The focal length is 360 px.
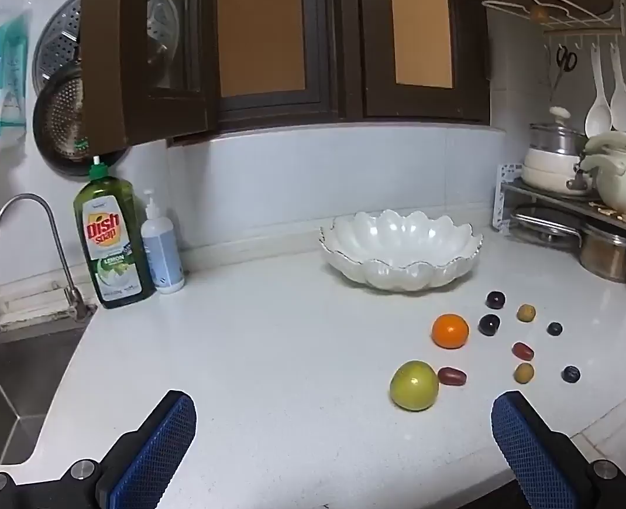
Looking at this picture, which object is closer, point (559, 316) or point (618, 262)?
point (559, 316)

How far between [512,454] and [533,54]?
95.0cm

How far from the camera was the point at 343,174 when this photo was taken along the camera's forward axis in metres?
0.725

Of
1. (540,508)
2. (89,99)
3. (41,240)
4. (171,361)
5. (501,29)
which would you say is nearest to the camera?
(540,508)

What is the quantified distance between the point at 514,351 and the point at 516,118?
26.33 inches

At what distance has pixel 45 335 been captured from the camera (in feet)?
1.775

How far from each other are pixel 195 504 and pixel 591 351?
49.1 cm

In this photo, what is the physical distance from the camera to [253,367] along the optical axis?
1.339ft

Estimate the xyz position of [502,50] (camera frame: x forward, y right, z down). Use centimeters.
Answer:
(70.8, 45.8, -52.9)

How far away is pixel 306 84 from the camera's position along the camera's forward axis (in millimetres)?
784

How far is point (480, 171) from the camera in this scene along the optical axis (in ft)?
2.619

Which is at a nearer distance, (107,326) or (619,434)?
(619,434)

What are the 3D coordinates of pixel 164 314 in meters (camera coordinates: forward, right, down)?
(0.544, -0.243, 0.092)

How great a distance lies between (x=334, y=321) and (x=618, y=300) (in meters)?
0.504

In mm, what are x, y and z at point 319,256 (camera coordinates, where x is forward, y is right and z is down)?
(720, 13, 3)

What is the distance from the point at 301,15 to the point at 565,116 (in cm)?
63.8

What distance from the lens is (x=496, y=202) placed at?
0.761 m

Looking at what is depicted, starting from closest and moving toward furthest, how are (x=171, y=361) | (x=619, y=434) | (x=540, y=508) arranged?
(x=540, y=508), (x=619, y=434), (x=171, y=361)

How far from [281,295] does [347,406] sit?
0.871 feet

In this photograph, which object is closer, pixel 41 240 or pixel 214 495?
pixel 214 495

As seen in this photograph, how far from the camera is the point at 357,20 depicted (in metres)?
0.673

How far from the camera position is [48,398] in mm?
385

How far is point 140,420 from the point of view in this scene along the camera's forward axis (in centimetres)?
32.9
